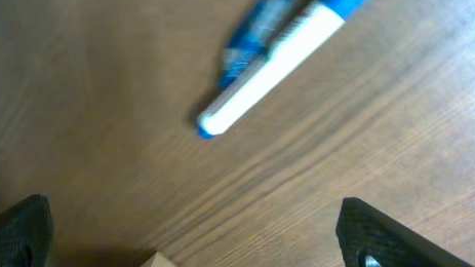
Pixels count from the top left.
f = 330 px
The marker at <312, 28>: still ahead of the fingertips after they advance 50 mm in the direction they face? Yep.
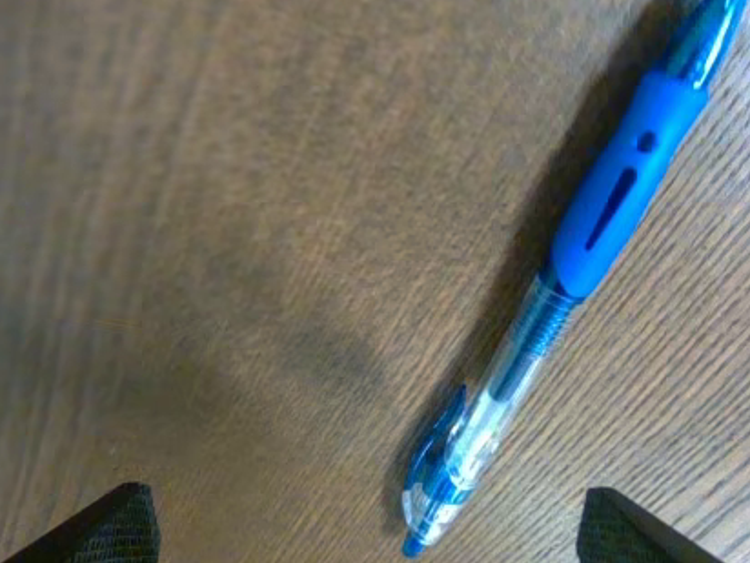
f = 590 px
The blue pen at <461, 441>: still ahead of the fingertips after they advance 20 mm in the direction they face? Yep.
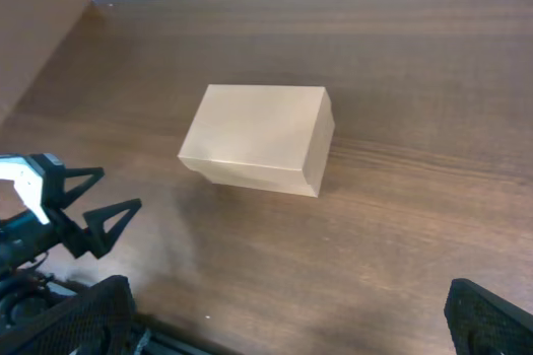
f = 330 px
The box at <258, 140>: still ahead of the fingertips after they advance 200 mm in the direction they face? Yep.
